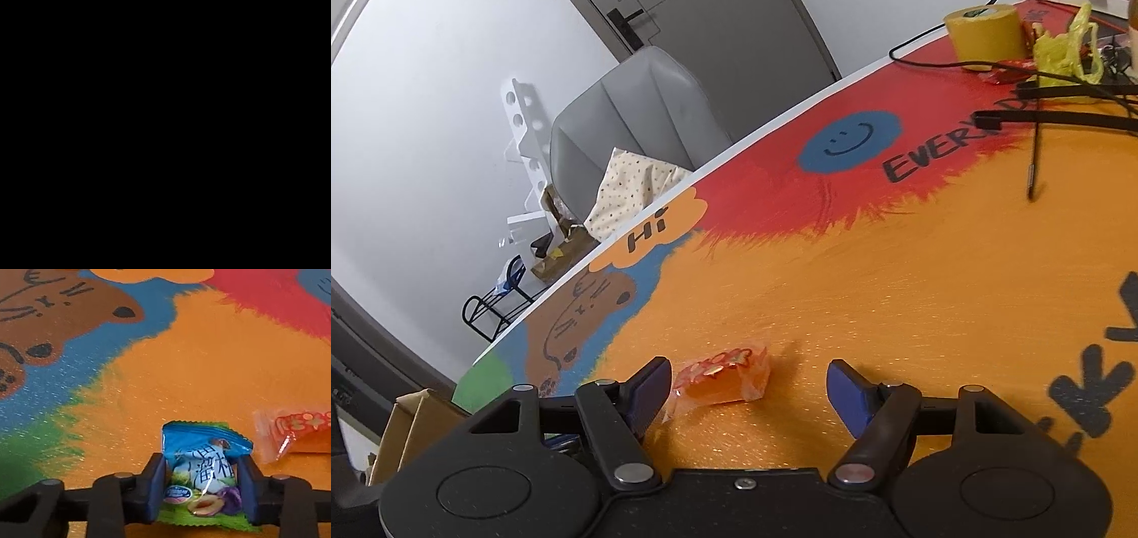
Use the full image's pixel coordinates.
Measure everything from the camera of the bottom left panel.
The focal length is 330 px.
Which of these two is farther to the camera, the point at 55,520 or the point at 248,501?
the point at 248,501

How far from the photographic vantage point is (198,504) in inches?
5.34

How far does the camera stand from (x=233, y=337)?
0.823ft

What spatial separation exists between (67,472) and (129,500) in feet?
0.268

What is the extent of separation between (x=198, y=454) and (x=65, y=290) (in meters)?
0.204

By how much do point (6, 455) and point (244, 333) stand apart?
0.195 m

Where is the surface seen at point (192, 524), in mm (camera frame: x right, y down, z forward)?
(11, 52, 136)

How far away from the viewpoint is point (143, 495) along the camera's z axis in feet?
0.348

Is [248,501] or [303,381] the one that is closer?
[248,501]

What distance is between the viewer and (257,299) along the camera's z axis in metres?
0.288

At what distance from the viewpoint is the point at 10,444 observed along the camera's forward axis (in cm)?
17.9

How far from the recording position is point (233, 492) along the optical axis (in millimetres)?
138

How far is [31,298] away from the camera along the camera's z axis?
0.262 m

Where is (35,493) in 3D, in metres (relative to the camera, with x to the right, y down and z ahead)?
(-0.039, 0.027, 0.092)

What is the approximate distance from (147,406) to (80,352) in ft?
0.216

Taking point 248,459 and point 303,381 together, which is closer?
point 248,459

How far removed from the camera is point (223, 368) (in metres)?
0.229
